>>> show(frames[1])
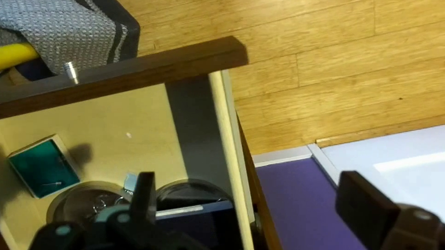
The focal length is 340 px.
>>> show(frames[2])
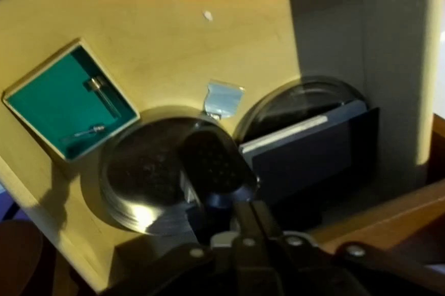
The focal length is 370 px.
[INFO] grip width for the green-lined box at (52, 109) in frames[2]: 2.7 in
